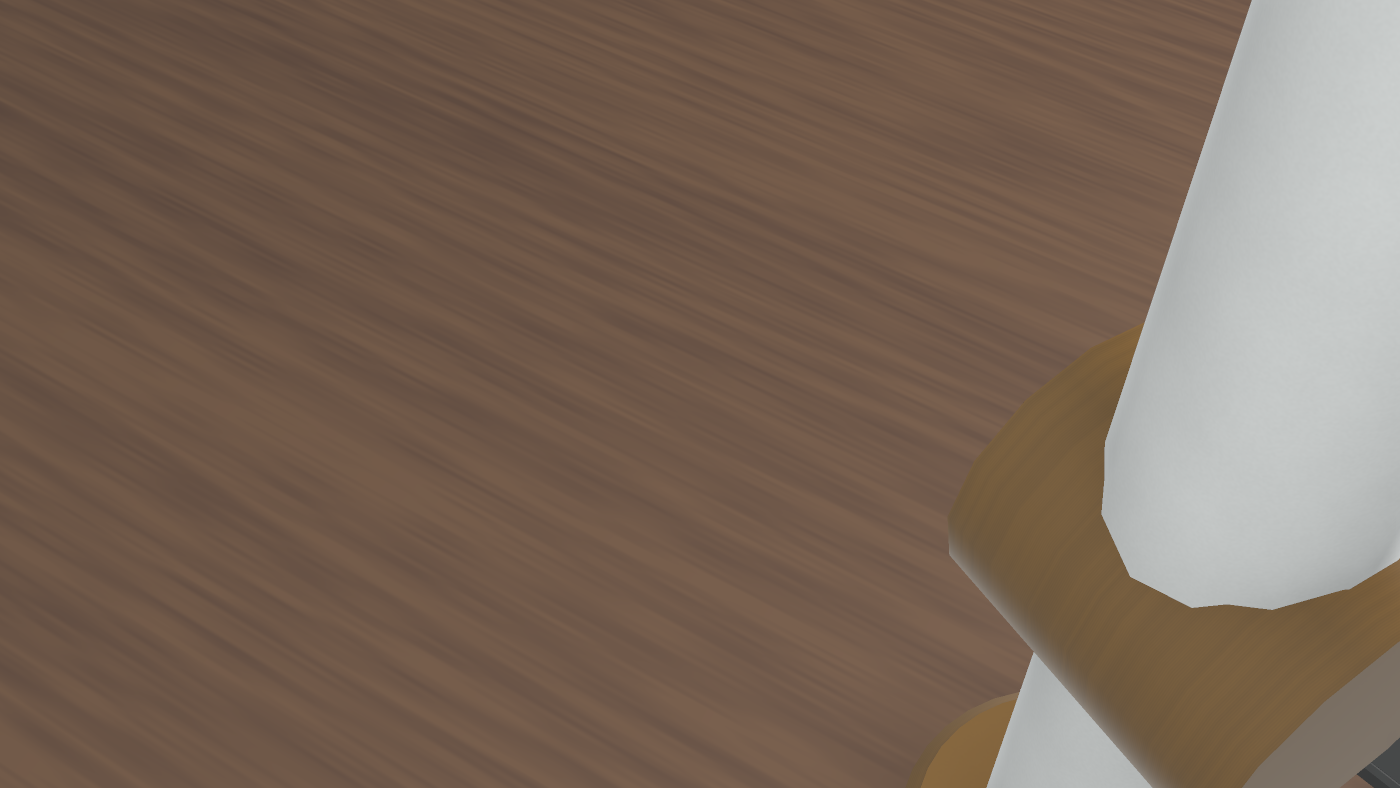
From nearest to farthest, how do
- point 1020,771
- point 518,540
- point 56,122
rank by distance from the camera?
point 1020,771, point 518,540, point 56,122

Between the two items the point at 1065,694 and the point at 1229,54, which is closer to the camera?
the point at 1065,694

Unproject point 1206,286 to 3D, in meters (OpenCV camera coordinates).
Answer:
(0.082, -0.017, 0.261)

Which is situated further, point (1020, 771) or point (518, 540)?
point (518, 540)

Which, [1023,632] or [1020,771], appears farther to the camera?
[1020,771]

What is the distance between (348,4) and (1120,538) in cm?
52.0

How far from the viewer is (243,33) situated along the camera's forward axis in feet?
2.33

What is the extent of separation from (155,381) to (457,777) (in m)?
0.20

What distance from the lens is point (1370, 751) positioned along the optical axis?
339 mm

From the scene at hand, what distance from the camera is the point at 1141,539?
0.993 ft

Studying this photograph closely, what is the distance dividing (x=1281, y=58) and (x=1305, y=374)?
52 mm

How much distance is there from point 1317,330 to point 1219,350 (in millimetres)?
20

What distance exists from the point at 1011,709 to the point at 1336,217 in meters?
0.25

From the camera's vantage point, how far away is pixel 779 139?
67.3 cm

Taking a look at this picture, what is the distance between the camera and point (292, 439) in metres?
0.56

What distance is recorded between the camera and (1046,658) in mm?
339

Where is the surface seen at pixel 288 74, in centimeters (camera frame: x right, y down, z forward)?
(-17.6, -13.7, 69.1)

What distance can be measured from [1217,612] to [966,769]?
160 millimetres

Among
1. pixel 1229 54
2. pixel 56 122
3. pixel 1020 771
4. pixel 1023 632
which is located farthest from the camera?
pixel 1229 54

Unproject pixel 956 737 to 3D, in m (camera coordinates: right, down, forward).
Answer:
(0.071, 0.096, 0.450)

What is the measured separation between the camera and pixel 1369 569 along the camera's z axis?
0.954 feet

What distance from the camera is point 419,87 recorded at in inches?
27.09

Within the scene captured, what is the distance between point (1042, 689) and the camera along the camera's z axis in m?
0.36
